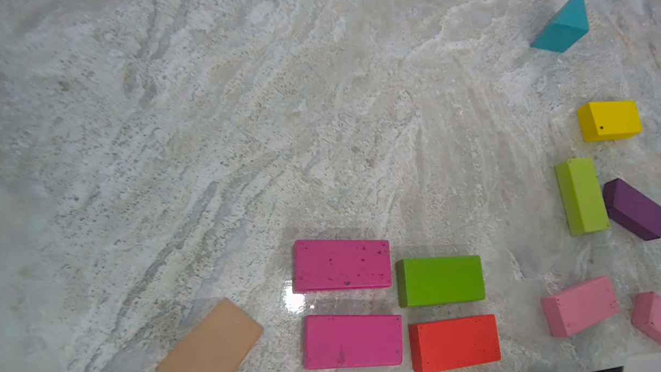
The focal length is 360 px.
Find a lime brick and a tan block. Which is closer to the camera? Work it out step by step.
Lime brick: pixel (581, 196), depth ~ 30.3 cm
Tan block: pixel (209, 351), depth ~ 18.3 cm
Comparison: 18.3 < 30.3
Closer to the camera: tan block
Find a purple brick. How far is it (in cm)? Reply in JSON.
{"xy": [634, 208], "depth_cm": 32.2}
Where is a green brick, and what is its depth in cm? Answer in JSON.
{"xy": [438, 280], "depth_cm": 24.5}
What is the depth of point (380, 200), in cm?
25.8
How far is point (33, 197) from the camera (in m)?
0.193
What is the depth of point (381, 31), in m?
0.285
